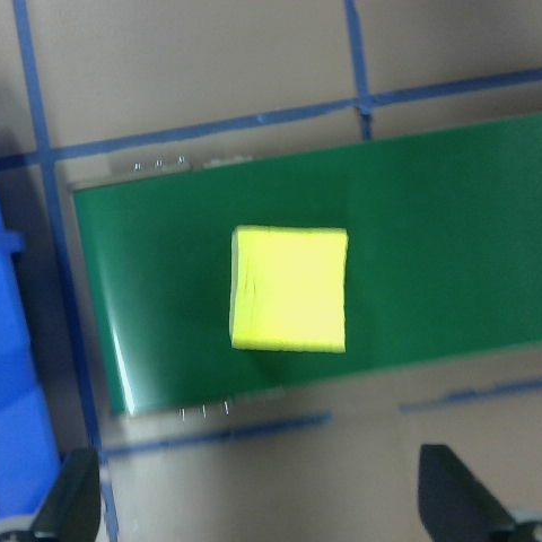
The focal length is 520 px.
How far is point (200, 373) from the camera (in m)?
0.327
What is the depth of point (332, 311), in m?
0.306
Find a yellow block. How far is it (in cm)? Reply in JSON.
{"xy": [288, 289], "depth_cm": 30.6}
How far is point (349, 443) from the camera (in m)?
0.400
